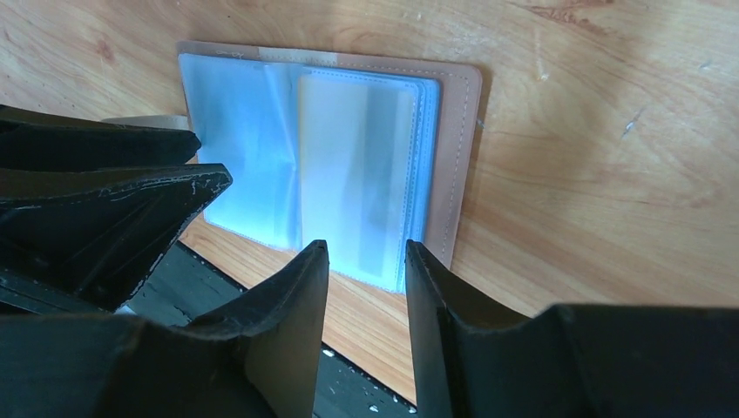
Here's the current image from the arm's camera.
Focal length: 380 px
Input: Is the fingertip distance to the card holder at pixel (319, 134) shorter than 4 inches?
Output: Yes
